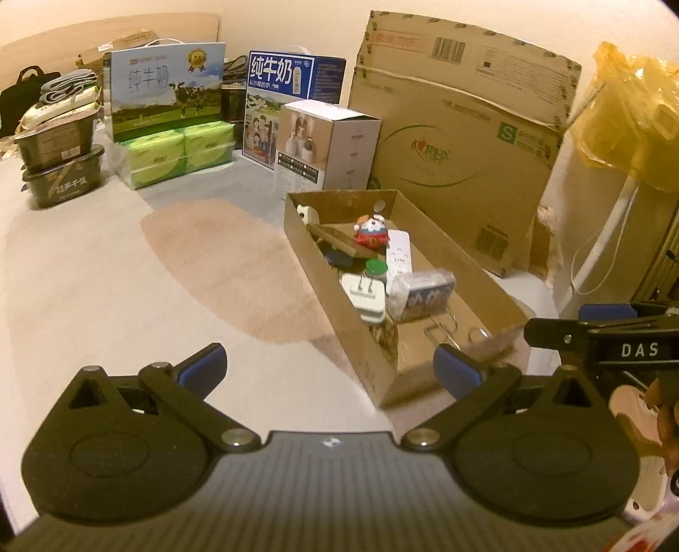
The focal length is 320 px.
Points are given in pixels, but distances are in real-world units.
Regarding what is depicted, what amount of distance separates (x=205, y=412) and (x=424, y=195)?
1.785 ft

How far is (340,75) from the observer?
22.30 inches

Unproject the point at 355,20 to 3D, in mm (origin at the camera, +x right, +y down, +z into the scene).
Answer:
(99, -1022, 1004)

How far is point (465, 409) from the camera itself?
0.229 feet

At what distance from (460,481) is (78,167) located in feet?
2.421

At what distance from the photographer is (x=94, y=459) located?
0.041m

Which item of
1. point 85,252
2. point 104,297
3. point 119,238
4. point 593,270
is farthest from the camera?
point 593,270

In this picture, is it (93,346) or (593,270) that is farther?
(593,270)

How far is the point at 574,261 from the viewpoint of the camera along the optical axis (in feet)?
2.618

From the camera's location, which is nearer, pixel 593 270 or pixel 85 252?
pixel 85 252

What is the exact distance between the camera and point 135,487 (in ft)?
0.126

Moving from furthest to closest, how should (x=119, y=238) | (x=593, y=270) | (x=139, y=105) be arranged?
(x=593, y=270)
(x=139, y=105)
(x=119, y=238)

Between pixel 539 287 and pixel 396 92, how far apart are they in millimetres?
446

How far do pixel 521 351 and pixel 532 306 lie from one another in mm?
123

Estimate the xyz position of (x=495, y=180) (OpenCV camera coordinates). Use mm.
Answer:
(264, -142, 445)

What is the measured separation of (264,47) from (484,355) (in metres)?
1.709

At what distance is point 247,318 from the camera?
0.358 m

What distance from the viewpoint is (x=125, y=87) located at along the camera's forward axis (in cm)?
45.7

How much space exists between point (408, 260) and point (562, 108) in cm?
34.8

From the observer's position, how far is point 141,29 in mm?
1059

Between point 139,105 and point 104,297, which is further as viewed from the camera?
point 139,105

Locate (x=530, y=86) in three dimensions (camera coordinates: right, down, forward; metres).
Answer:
(0.299, -0.273, 0.345)

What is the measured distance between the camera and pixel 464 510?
0.038 meters
